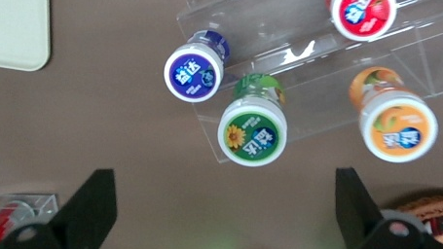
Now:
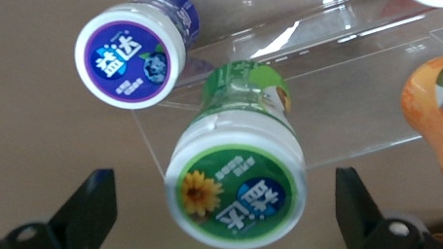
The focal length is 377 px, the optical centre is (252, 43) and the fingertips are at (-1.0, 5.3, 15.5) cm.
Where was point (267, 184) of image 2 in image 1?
[266, 130]
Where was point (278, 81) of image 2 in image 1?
[276, 84]
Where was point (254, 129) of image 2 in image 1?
[260, 104]
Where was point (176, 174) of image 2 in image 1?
[223, 127]
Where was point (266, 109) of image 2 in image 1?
[267, 97]
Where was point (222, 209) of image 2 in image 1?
[245, 144]
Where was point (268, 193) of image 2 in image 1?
[267, 135]
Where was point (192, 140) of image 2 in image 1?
[230, 110]
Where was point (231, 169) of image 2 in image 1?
[249, 123]
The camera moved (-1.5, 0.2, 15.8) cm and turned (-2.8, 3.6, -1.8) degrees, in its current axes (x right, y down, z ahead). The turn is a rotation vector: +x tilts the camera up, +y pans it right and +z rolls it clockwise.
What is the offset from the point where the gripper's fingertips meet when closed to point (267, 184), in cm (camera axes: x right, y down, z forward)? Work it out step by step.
Match in image 1: (266, 130)
Lens distortion: small
With the camera's turn undone = (266, 130) rotated by (2.8, -3.6, 1.8) degrees = (240, 111)
Disparity in y = 111 − 184 = -73 px
Pixels from centre = 111 − 43 = 68 px
Depth = (focal length × move down − pixels from centre × move ahead) / disparity = (377 × 0.2 − 68 × 15.8) / (-73) = (75.4 − 1074.4) / (-73) = -999 / (-73) = 13.7 cm
Right of the camera = (x − centre x) × depth / focal length = (267 − 252) × 13.7 / 377 = 0.5 cm
Down from the camera = (y − centre y) × depth / focal length = (184 − 43) × 13.7 / 377 = 5.1 cm
Offset = (right, down, depth) − fingertips = (0.5, 5.1, 13.7) − (-1.0, 5.3, 15.5) = (1.5, -0.2, -1.8) cm
Would closing now pinch that exact spot? yes
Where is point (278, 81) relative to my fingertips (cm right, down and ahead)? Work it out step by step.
Match in image 1: (276, 84)
Lens distortion: small
With the camera's turn undone = (276, 84) rotated by (2.8, -3.6, 1.8) degrees = (251, 66)
Disparity in x = 251 − 278 = -27 px
Pixels from centre = 251 − 252 = -1 px
Depth = (focal length × move right − pixels from centre × move ahead) / disparity = (377 × (-1.5) − (-1) × 15.8) / (-27) = (-565.5 − (-15.8)) / (-27) = -549.7 / (-27) = 20.4 cm
Right of the camera = (x − centre x) × depth / focal length = (278 − 252) × 20.4 / 377 = 1.4 cm
Down from the camera = (y − centre y) × depth / focal length = (81 − 43) × 20.4 / 377 = 2.1 cm
Offset = (right, down, depth) − fingertips = (1.4, 2.1, 20.4) − (-1.0, 5.3, 15.5) = (2.4, -3.2, 4.9) cm
Would closing now pinch that exact spot? no
